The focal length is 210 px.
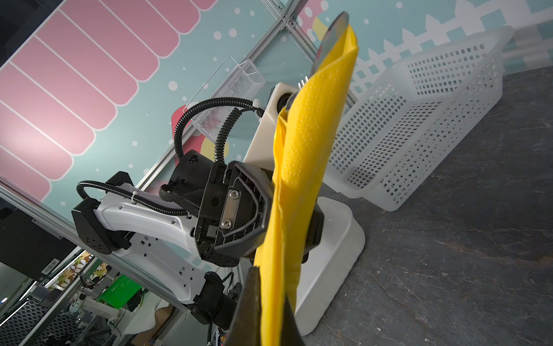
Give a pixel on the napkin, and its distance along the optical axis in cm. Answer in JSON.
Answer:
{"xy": [307, 147], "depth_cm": 8.5}

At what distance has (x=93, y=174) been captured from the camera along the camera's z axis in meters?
0.661

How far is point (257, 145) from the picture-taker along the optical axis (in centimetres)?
18.5

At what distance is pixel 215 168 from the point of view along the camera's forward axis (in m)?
0.177

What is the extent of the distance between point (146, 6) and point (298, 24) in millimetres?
517

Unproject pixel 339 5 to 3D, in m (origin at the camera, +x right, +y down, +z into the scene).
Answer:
(0.179, -0.449, 0.580)

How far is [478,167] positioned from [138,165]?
2.877 ft

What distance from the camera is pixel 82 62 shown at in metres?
0.599

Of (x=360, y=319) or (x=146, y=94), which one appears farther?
(x=146, y=94)

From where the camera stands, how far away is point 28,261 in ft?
2.243

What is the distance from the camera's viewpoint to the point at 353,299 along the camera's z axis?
1.179 ft

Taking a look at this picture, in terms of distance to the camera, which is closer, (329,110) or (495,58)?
(329,110)

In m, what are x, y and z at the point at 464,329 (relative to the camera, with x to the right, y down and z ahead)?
(0.206, 0.161, 0.248)

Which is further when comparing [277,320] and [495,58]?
[495,58]

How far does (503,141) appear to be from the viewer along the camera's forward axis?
33.9 centimetres

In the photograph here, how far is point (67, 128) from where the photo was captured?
618mm

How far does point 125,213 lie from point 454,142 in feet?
1.846

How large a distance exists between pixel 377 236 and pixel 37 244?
1089 millimetres
